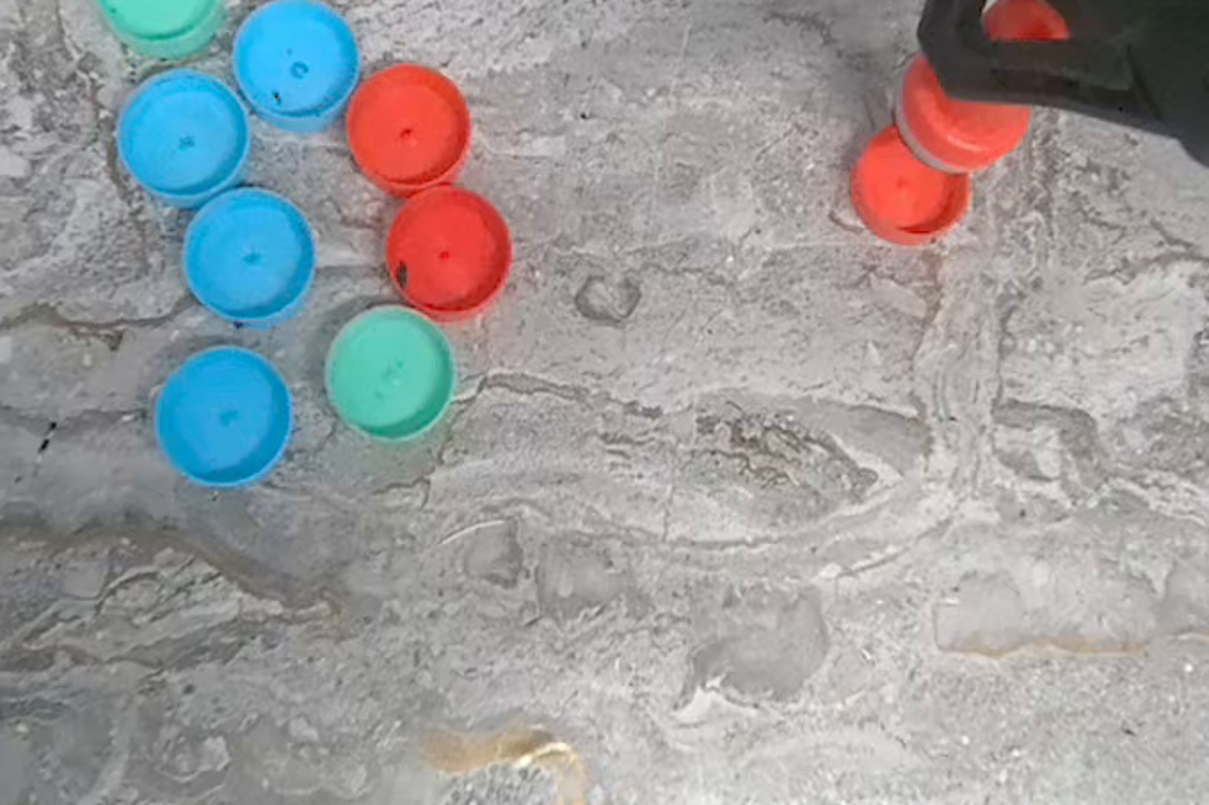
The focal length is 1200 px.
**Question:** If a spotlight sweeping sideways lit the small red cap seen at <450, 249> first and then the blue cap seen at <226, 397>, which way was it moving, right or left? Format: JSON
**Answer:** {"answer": "left"}

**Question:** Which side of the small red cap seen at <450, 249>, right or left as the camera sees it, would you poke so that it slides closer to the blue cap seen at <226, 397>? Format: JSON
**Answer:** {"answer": "right"}

